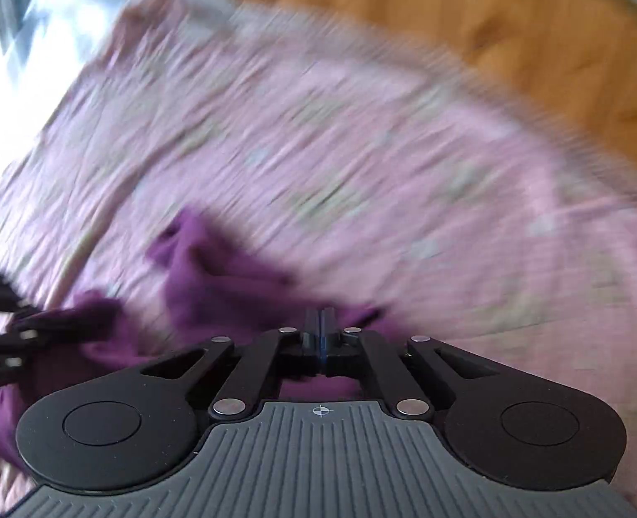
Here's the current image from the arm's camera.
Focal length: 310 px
[request] how about the point at (452, 355), is it farther than 10 cm from the camera
[reply] no
[request] In this picture, how far from the camera is the point at (407, 386)? (Unit: cm) Answer in a sentence.
[reply] The image puts the point at (407, 386) at a depth of 6.5 cm.
[request] From where this photo was taken, how far away is the point at (85, 245)? (Unit: cm) Answer in a sentence.
[reply] The point at (85, 245) is at a depth of 25.3 cm.
[request] How far is the point at (482, 275) located from the point at (407, 386)? (Unit: cm) Answer in a sentence.
[reply] The distance separating the point at (482, 275) and the point at (407, 386) is roughly 18.6 cm.
[request] camera to the point at (119, 38) distance pls
(Unit: cm) Answer in a sentence.
[reply] As far as I can tell, the point at (119, 38) is 38.3 cm from the camera.
